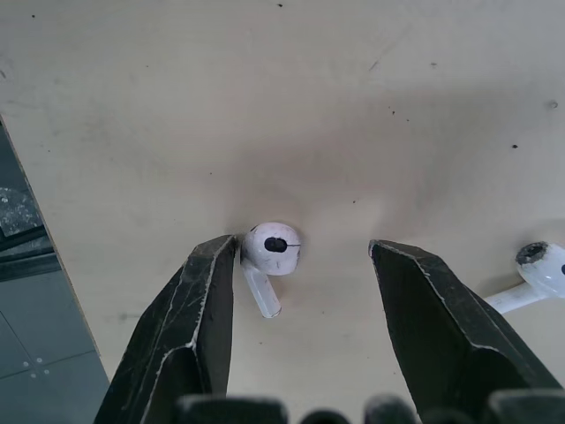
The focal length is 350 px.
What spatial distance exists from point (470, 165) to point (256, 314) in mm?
80

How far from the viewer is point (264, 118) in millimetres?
90

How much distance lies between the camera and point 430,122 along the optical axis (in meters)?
0.093

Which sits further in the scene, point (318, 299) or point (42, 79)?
point (318, 299)

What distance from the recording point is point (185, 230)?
0.102 meters

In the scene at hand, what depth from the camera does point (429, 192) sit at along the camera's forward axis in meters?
0.100

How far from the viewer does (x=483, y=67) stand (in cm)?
8.8

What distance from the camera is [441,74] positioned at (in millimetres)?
88

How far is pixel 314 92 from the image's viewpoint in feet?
0.291

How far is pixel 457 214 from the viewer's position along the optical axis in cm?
10.3

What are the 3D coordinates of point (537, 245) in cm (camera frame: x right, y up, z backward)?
(8.0, -1.0, -10.7)

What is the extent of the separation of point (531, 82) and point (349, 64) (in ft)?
0.160

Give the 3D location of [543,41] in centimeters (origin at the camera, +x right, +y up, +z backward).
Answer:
(6.5, 4.3, -8.6)

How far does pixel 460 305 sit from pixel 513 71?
0.209 ft

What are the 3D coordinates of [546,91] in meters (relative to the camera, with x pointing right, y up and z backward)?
(0.069, 0.032, -0.090)

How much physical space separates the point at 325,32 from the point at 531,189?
0.075 meters

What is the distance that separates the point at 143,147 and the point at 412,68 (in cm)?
7.3

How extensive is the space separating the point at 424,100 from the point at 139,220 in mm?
86

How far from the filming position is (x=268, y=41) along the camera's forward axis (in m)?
0.083
